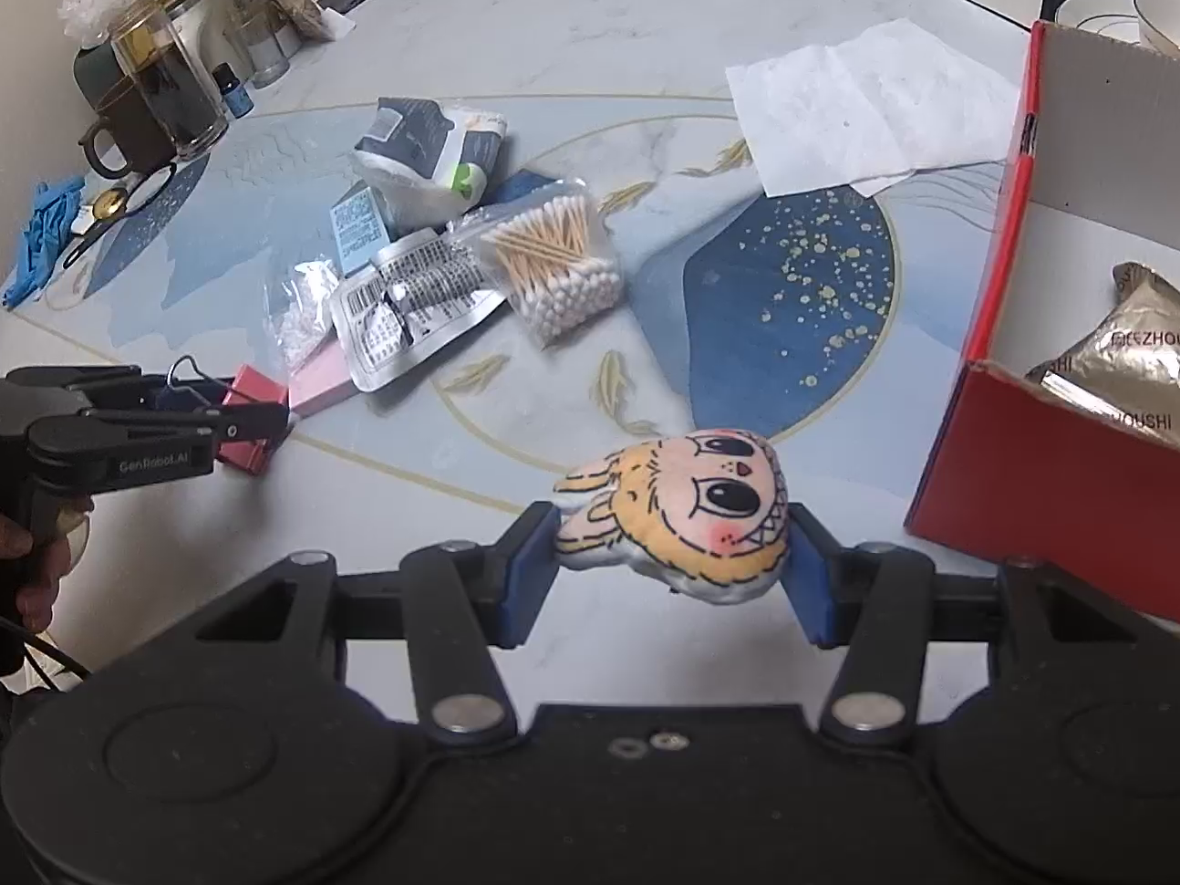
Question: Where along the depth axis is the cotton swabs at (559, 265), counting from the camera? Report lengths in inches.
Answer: Its depth is about 12.5 in.

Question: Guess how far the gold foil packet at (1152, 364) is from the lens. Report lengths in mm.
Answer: The gold foil packet at (1152, 364) sits about 225 mm away.

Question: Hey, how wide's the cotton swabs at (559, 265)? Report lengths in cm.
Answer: 6.4 cm, roughly.

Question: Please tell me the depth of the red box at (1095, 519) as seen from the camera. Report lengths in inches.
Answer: It's about 6.6 in away.

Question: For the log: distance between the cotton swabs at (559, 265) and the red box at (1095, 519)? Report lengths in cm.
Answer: Looks like 25.0 cm.

